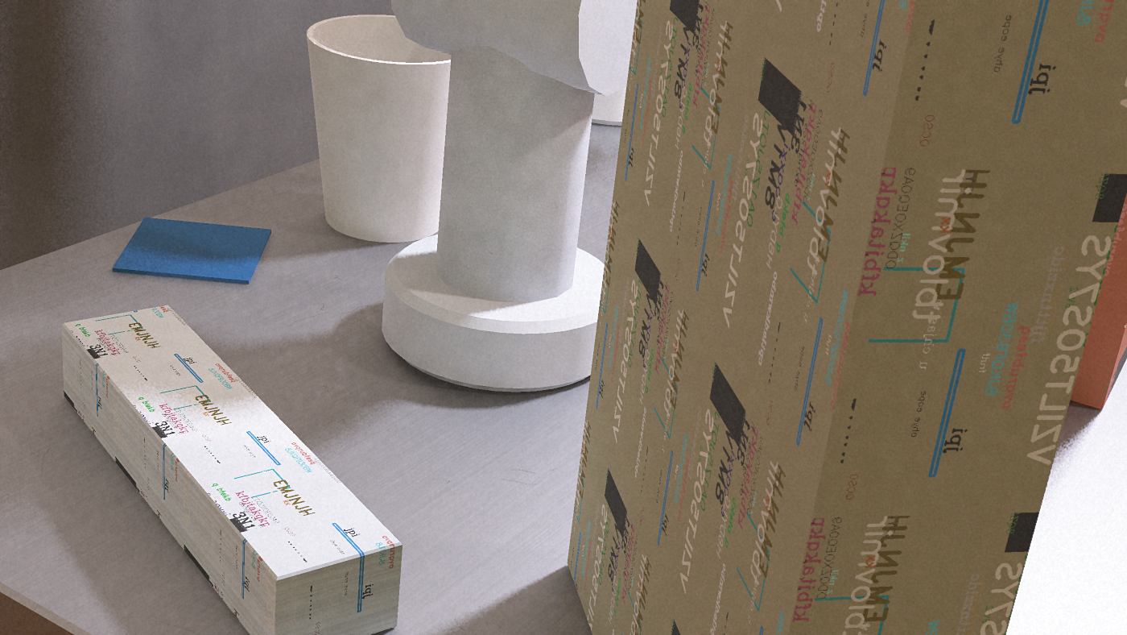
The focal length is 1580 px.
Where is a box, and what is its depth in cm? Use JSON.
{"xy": [231, 479], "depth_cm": 55.0}
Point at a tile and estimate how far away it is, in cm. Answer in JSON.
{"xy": [193, 251], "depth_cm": 80.0}
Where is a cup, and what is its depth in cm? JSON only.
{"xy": [378, 127], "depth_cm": 80.4}
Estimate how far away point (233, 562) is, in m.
0.529
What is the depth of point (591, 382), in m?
0.551
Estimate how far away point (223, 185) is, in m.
1.369
